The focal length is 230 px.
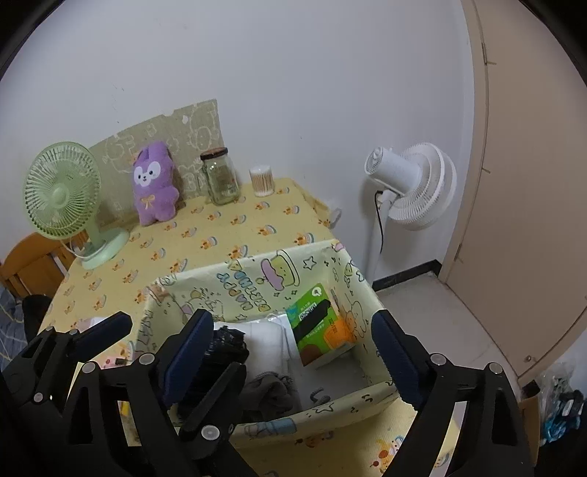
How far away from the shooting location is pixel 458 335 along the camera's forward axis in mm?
865

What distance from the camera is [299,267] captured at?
222 millimetres

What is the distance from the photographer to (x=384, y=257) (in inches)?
40.33

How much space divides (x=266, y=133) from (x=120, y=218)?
0.54m

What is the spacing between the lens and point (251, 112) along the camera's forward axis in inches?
21.15

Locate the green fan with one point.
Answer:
(62, 198)

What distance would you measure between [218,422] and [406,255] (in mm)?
1174

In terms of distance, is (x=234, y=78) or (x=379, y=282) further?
(x=379, y=282)

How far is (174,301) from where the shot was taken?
8.26 inches

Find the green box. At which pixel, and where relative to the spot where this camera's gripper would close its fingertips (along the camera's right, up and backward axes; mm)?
[317,325], offset (23, -32, -72)

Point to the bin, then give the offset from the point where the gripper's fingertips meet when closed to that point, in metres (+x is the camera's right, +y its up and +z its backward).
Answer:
(316, 257), offset (0.023, 0.031, -0.093)

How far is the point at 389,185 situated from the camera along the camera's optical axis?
589 mm

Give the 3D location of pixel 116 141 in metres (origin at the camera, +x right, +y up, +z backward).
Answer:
(-0.515, 0.322, -0.453)

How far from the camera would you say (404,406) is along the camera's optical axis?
0.15 m

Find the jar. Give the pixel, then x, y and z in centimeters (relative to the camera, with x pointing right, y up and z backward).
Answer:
[220, 176], at (-17.4, 18.2, -51.4)

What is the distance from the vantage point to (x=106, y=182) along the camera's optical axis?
507 millimetres

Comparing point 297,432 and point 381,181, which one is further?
point 381,181

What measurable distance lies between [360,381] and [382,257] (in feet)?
3.01

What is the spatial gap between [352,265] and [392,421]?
0.15 m

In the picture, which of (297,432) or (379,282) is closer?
(297,432)

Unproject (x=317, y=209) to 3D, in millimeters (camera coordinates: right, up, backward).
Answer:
(85, 137, -730)
